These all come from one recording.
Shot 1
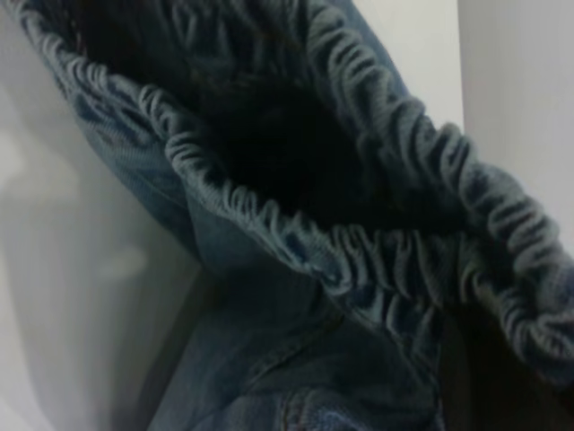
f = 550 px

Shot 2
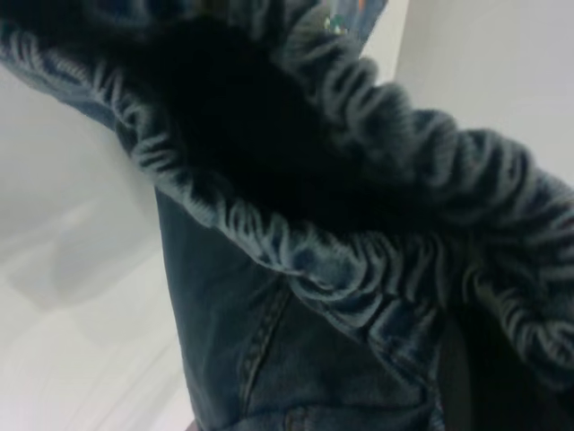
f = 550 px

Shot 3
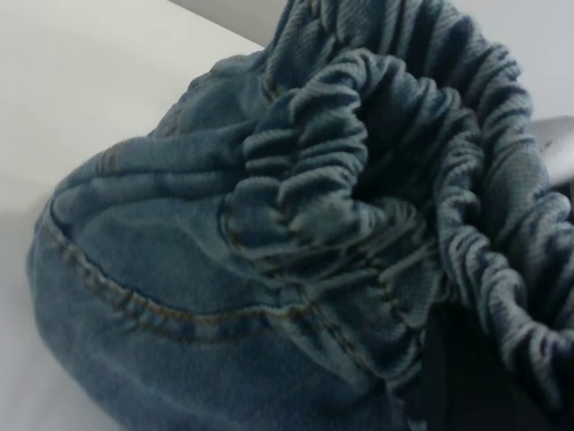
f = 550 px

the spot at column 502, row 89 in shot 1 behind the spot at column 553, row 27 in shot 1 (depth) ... 8 cm
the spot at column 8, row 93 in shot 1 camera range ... 21 cm
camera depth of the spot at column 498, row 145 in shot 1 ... 67 cm
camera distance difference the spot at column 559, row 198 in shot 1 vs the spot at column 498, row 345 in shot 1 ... 57 cm
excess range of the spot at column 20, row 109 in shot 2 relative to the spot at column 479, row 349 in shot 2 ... 13 cm
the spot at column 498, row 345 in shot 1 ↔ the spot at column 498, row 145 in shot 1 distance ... 61 cm
